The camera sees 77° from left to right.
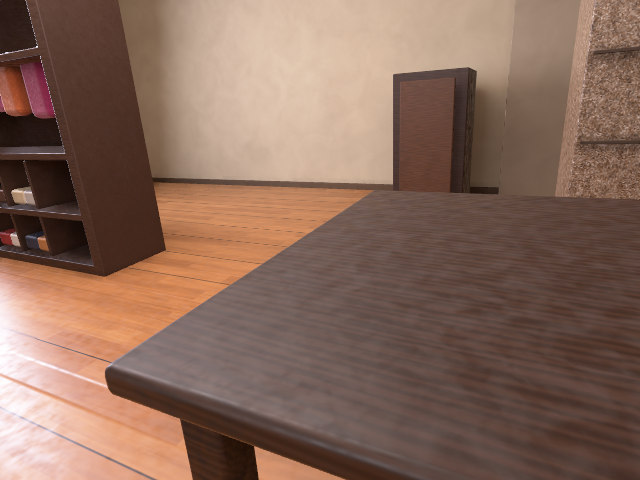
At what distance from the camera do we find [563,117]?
13.298ft

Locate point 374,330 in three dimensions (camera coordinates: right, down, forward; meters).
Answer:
(0.081, 0.135, 0.597)

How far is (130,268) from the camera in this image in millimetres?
3079

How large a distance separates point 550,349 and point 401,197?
36.42 inches

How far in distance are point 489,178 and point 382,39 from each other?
2055 mm

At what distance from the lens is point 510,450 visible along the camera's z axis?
0.38 m

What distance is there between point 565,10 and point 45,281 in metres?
5.06

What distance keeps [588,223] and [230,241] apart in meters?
2.96

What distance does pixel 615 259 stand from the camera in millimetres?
792

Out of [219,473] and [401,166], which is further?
[401,166]

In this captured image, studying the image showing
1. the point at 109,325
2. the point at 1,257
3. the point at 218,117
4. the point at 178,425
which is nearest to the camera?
the point at 178,425

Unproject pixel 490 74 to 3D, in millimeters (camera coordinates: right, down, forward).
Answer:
(1848, -1794, 4339)

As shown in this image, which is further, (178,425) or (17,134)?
(17,134)

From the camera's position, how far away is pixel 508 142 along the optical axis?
14.223ft

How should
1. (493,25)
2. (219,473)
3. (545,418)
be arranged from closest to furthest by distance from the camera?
(545,418) < (219,473) < (493,25)

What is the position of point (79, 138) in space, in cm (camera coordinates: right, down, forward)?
(-160.9, -67.9, 267.7)

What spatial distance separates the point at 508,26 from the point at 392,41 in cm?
122.5

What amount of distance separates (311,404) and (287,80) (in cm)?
544.9

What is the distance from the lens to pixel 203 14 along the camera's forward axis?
5596 mm

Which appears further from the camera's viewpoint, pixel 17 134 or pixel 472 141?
pixel 472 141

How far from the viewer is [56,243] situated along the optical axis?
10.583 ft

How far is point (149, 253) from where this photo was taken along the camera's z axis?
10.778 feet

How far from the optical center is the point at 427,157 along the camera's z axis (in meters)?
3.85
